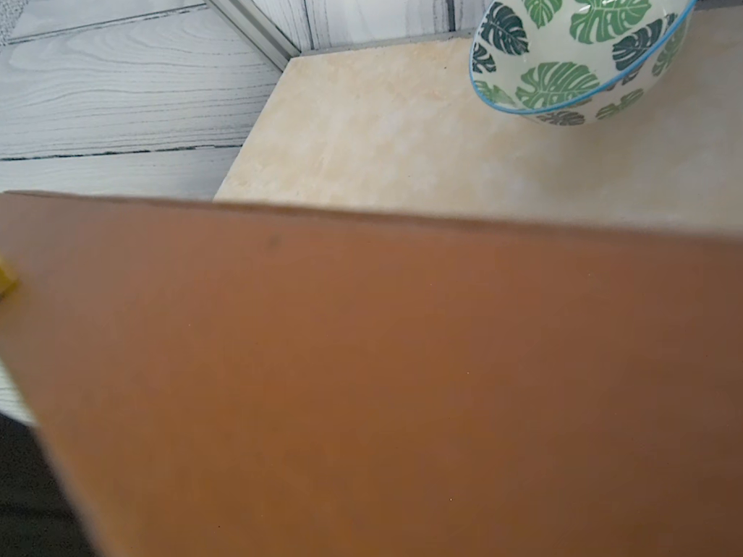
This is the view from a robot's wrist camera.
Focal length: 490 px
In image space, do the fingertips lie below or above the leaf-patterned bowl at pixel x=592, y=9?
below

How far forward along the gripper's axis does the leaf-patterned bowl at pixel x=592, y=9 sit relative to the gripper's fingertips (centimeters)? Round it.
26 centimeters

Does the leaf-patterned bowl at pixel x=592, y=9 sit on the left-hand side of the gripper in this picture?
no

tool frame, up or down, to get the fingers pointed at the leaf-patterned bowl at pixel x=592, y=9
up

